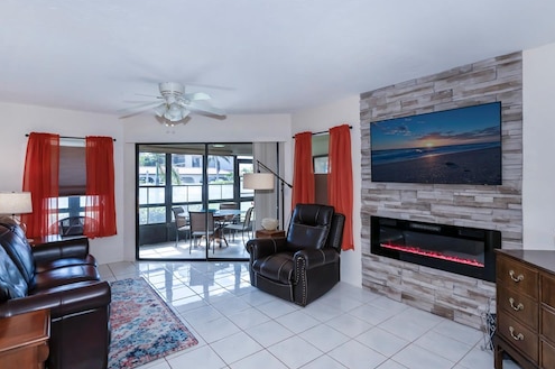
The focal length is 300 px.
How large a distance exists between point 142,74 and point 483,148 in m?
3.46

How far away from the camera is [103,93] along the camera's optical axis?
371 cm

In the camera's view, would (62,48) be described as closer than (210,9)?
No

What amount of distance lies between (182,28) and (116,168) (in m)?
3.53

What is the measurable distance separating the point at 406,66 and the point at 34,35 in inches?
128

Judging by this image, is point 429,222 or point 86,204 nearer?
point 429,222

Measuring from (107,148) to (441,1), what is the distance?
4765 mm

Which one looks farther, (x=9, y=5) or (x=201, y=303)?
(x=201, y=303)

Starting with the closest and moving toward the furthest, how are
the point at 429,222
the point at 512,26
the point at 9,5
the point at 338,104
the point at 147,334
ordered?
the point at 9,5
the point at 512,26
the point at 147,334
the point at 429,222
the point at 338,104

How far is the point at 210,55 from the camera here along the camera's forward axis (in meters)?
2.65

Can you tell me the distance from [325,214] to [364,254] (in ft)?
2.36

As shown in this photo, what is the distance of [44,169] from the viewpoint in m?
4.24

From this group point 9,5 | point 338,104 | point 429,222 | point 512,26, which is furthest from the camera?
point 338,104

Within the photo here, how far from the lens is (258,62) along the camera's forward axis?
284cm

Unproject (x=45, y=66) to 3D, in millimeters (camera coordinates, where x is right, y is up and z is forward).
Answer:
(-2267, 1147, 2841)

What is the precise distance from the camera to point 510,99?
109 inches

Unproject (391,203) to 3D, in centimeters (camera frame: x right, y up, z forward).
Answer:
(138, -23, 365)

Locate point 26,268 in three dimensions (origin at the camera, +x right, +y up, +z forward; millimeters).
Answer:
(-2294, -768, 2641)

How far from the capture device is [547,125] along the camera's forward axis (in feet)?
8.46

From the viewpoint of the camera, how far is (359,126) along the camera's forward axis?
400cm

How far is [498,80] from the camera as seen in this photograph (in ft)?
9.25

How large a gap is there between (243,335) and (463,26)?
3.13 metres

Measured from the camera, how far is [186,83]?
338 cm
